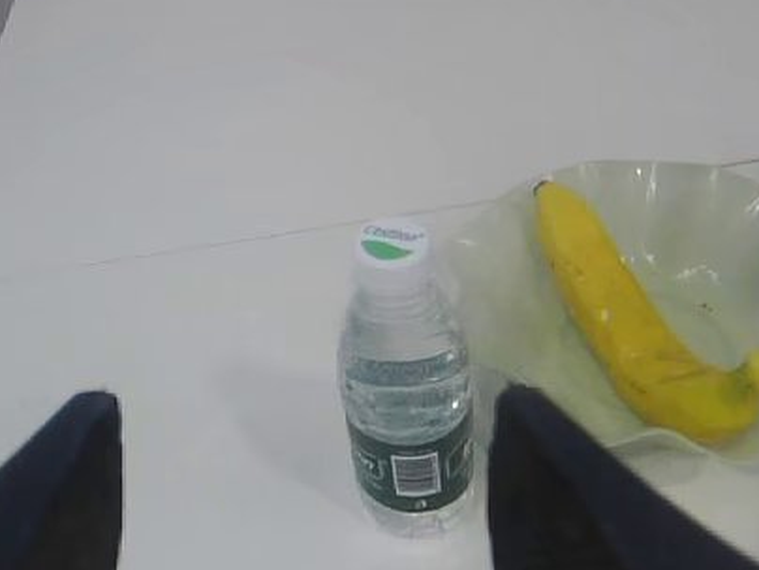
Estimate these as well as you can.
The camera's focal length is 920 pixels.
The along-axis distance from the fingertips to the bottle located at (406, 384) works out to 0.232 metres.
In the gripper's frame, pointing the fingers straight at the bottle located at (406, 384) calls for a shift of 0.047 metres right and 0.133 metres down.
